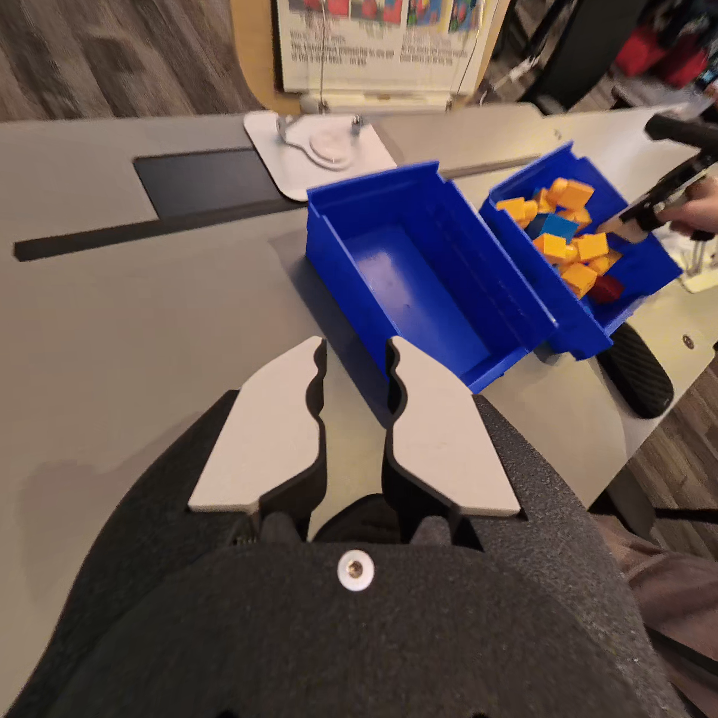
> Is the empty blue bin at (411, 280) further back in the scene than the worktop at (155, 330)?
yes
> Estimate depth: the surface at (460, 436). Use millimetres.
It's about 80 millimetres away.
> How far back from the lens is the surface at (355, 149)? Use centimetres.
51.1 centimetres from the camera.
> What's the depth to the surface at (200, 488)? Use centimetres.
I'd estimate 6.5 centimetres.
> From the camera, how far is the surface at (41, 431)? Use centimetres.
26.8 centimetres.
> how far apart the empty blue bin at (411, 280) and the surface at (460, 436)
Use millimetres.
My estimate is 415 millimetres.
